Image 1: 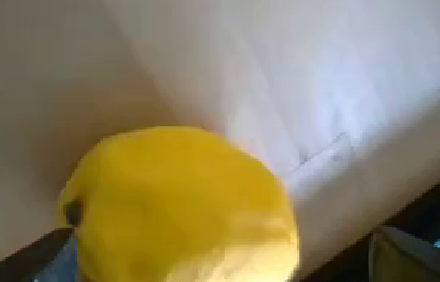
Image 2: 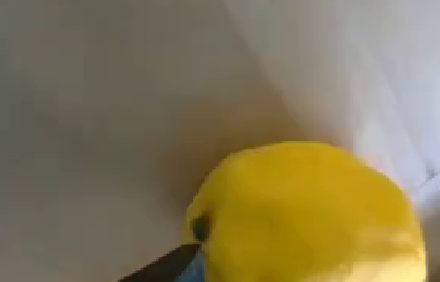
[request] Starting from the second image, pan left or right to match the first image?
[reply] right
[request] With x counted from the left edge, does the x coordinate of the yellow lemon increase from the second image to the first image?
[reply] no
